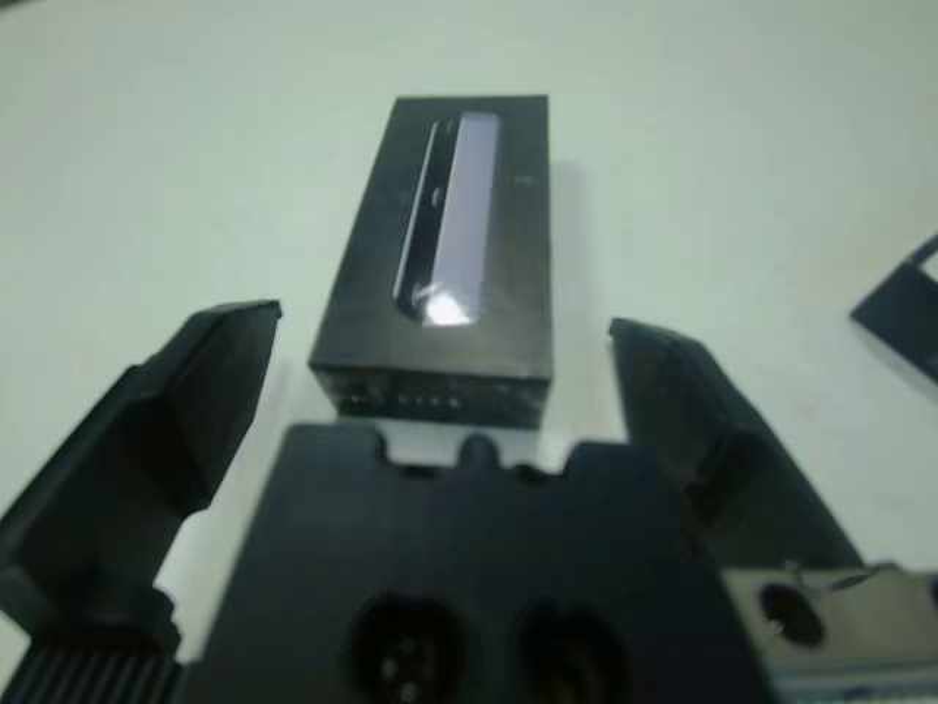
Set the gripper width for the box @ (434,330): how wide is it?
0.050 m
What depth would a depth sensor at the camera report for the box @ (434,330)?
0.095 m
